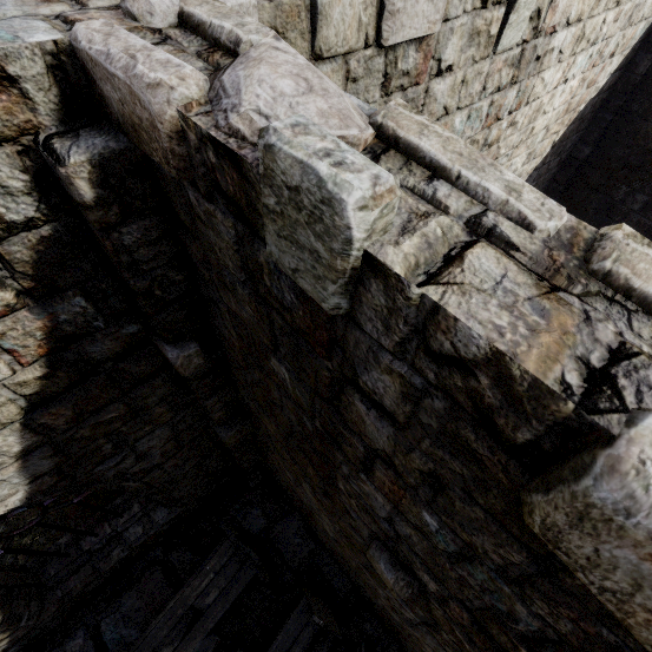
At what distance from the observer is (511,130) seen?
16.8ft

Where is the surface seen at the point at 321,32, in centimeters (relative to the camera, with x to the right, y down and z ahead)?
(-2, -176, 226)

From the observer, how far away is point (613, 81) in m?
7.05

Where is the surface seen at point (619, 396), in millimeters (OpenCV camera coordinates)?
(618, 148, 776)

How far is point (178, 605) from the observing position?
5741 millimetres

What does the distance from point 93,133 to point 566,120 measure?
8007mm

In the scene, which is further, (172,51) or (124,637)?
(124,637)

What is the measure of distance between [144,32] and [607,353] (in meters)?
2.14

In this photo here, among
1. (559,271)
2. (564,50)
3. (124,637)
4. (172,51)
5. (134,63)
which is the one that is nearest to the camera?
(559,271)

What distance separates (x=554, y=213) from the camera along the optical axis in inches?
42.7

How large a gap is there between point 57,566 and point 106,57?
20.7 ft

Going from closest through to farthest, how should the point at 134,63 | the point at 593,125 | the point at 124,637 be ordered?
the point at 134,63 → the point at 124,637 → the point at 593,125

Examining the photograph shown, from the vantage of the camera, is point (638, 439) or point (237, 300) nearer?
point (638, 439)

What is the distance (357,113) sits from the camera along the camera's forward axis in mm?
1294

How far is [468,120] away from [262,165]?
156 inches

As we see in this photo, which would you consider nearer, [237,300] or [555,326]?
[555,326]

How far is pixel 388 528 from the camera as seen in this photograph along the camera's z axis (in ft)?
8.00

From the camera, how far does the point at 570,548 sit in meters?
0.85

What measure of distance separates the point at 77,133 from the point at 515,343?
197cm

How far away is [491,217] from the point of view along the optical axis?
1.10 metres

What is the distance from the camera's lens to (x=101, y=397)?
3.03 metres

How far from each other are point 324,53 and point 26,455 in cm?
354

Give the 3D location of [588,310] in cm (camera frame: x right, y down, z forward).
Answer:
(65, -4, 91)
